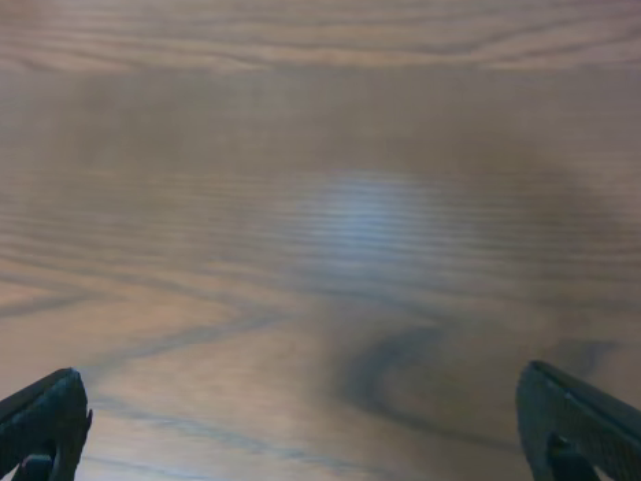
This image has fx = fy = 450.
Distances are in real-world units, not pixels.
1. what is distance between point (x=626, y=122) and point (x=76, y=187)
340 mm
2. Checking: how far is point (x=43, y=396) from my camera right now?
78 mm
3. Give me the depth of point (x=626, y=122).
272 mm
4. If you measured from the camera, would point (x=28, y=48) or point (x=634, y=322) be closer?
Point (x=634, y=322)
5. I'd like to know how much farther point (x=491, y=210) is than point (x=567, y=351) from where the camera is.
37 mm
6. is the camera less than 100 mm away from point (x=76, y=187)
No
7. what is distance between point (x=43, y=396) and point (x=28, y=48)
376 mm
